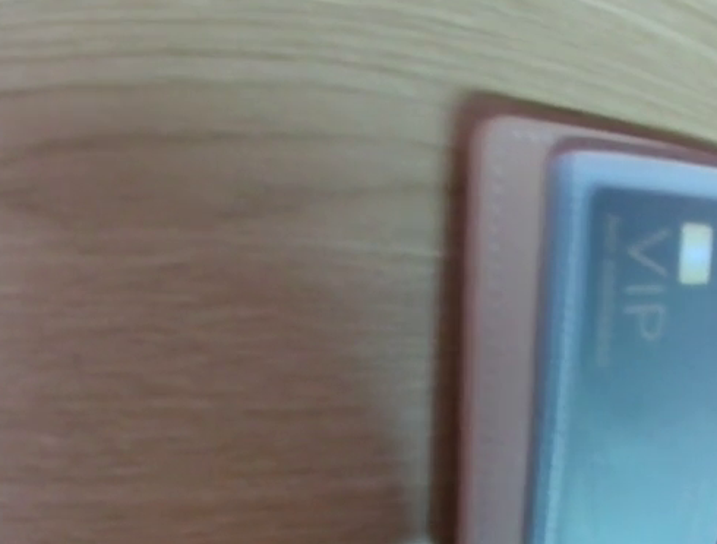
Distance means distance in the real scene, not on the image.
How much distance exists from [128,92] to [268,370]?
0.04 metres

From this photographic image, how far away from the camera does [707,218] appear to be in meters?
0.10

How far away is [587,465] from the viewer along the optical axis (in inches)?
3.84

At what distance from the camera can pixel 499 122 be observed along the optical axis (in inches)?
3.66

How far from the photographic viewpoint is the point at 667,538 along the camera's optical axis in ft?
0.35

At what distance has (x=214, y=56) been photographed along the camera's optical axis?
8.1cm

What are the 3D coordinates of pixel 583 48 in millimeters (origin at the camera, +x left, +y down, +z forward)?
(-39, -41, 100)

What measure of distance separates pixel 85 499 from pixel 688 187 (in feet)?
0.37

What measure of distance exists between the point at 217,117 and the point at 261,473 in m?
0.05

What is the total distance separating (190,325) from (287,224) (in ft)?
0.07

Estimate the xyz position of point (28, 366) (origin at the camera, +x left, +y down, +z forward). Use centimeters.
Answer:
(4.8, 1.2, 7.7)

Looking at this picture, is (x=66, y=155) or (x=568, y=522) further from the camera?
(x=568, y=522)

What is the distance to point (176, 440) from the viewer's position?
3.38 inches

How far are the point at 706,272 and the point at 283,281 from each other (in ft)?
0.25

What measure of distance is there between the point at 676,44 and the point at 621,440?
0.264ft

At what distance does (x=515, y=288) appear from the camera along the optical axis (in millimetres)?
94

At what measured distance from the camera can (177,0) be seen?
0.258 feet

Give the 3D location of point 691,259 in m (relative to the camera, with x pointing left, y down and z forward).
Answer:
(-0.059, -0.004, 0.099)

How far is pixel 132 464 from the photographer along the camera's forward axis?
84 mm

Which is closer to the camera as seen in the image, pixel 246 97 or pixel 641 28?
pixel 246 97
